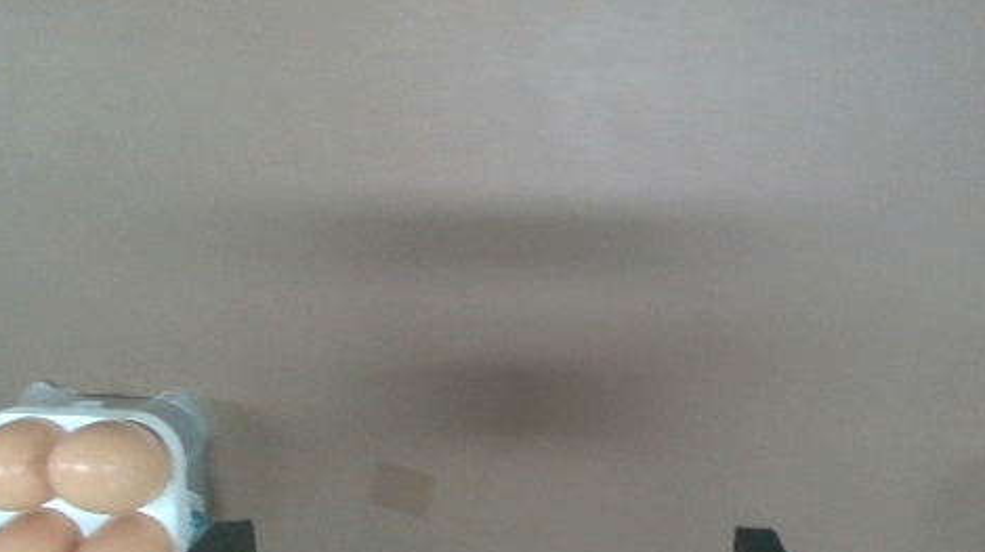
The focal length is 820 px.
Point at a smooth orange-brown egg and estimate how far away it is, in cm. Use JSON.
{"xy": [1, 473], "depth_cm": 36.0}
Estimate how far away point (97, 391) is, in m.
0.415
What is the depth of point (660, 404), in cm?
40.1
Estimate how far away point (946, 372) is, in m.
0.393
